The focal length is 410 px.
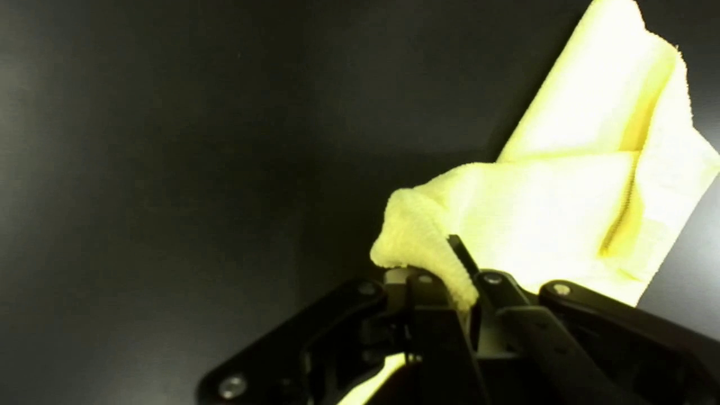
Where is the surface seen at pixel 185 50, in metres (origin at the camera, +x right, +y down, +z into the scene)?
(-0.082, -0.072, 0.192)

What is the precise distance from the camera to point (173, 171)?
19.7 cm

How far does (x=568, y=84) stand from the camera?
9.32 inches

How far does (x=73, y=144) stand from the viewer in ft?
0.606

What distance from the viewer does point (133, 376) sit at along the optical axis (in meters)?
0.203

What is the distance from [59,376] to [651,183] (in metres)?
0.332

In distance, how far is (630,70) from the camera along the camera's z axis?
24.4 centimetres

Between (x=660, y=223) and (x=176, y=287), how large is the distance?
0.909 feet

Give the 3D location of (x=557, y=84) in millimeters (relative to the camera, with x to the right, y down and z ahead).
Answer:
(112, -69, 236)

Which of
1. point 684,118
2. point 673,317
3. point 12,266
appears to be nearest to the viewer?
point 12,266

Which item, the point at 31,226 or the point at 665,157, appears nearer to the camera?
the point at 31,226

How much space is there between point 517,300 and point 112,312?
18.3cm

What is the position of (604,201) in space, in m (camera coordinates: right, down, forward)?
(0.145, -0.002, 0.247)

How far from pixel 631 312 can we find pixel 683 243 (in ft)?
0.780

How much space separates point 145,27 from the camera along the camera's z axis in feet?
0.612

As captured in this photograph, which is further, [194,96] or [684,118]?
[684,118]

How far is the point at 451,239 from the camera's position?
16.1cm

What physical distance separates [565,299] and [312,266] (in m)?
0.134

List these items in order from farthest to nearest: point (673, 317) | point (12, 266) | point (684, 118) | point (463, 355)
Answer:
point (673, 317) → point (684, 118) → point (12, 266) → point (463, 355)

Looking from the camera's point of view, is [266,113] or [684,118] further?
[684,118]

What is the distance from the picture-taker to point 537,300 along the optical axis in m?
0.125

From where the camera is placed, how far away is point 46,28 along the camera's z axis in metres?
0.177

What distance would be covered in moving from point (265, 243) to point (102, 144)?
0.087 meters
